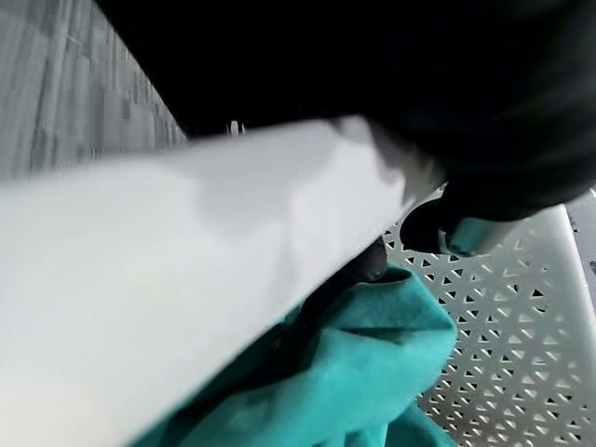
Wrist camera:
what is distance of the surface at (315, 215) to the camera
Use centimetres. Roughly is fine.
6 centimetres
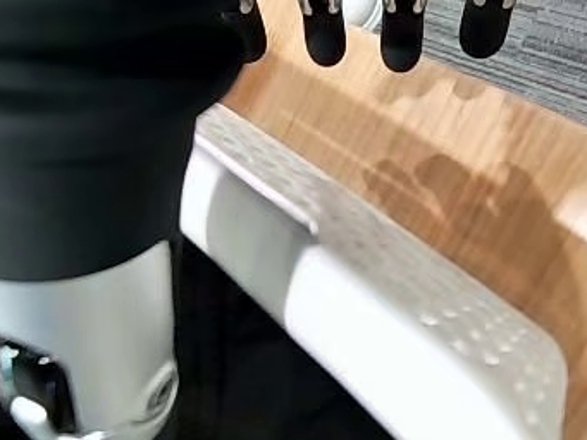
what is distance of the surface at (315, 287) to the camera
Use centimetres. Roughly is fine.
10 centimetres
